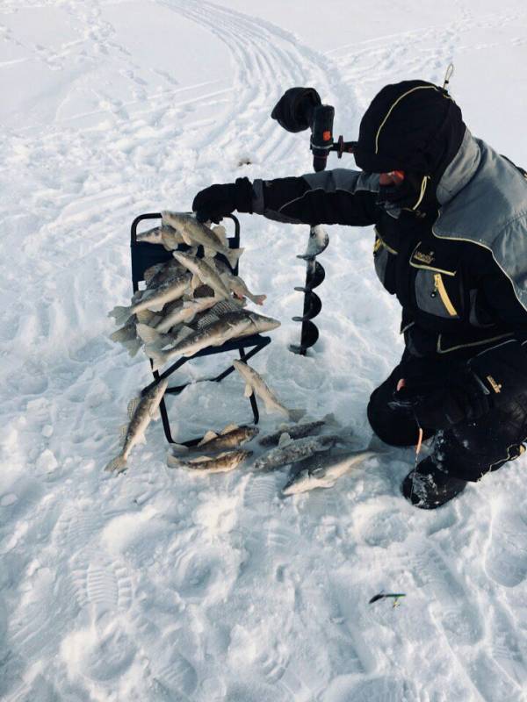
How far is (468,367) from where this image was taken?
8.59 ft

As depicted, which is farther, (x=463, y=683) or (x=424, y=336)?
(x=424, y=336)

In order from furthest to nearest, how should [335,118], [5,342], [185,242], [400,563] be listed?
[335,118] → [5,342] → [185,242] → [400,563]

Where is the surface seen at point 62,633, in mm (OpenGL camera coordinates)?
(-878, -1235, -2463)

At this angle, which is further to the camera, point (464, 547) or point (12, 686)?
point (464, 547)

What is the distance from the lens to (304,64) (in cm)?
974

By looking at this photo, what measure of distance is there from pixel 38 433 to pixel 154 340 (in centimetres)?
101

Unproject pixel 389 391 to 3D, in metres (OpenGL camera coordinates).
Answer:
(0.78, -0.25, -3.47)

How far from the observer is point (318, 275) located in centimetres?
410

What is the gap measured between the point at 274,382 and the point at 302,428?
0.63 meters

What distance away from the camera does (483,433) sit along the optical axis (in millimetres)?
2816

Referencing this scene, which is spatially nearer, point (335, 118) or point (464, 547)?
point (464, 547)

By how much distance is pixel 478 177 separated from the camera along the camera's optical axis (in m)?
2.61

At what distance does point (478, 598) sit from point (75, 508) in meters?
2.08

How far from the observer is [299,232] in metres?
5.68

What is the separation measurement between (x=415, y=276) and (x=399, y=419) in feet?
3.05

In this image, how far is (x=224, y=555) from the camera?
281 cm

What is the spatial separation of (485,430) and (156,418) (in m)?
1.78

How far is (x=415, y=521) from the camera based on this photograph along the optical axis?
9.97 feet

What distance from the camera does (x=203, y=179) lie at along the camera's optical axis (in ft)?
21.2

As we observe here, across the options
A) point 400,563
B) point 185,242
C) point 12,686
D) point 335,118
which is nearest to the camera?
point 12,686

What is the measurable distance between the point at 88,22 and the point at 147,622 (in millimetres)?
12379

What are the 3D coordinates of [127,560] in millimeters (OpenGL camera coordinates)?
(-672, -1038, -2789)
